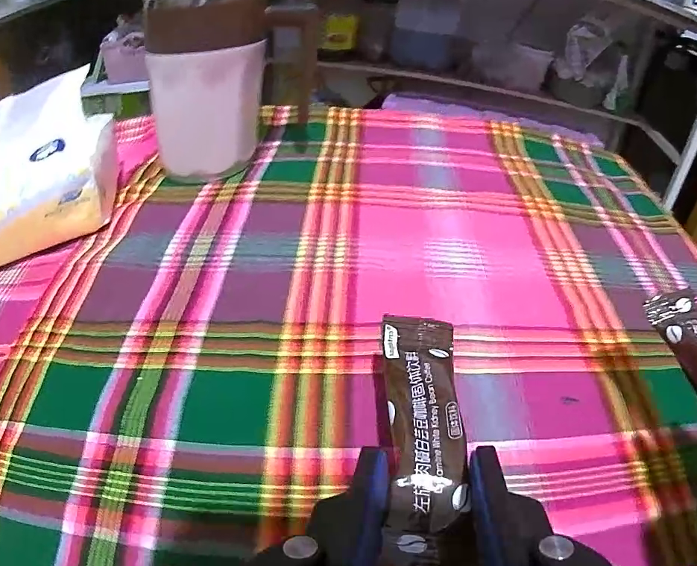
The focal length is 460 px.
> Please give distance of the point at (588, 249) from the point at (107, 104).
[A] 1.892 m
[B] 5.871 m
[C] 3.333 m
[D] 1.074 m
[D] 1.074 m
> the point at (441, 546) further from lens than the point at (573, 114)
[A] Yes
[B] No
[B] No
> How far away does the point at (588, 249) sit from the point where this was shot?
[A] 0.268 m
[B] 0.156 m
[A] 0.268 m
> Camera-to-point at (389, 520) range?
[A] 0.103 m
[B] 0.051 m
[A] 0.103 m
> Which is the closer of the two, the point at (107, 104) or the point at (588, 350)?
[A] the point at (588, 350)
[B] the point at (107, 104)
[A] the point at (588, 350)
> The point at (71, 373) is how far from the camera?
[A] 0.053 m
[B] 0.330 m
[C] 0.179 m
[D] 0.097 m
[C] 0.179 m
